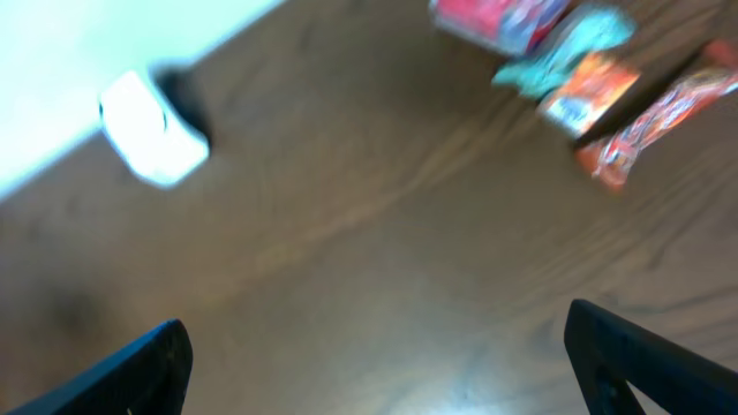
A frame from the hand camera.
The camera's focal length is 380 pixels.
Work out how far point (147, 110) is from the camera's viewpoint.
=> 47.1 centimetres.
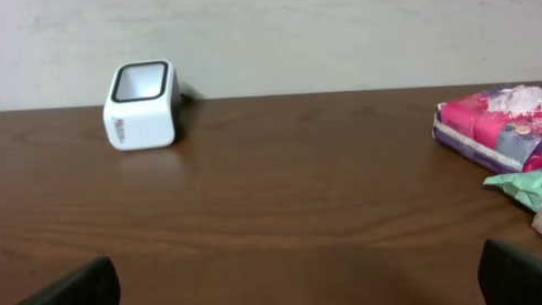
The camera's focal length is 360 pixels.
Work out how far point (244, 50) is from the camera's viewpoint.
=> 57.5 centimetres.
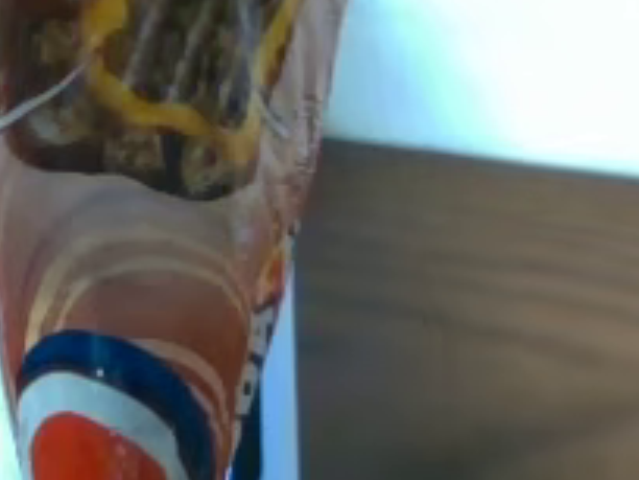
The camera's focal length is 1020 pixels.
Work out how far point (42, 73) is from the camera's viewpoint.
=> 7.0 centimetres.
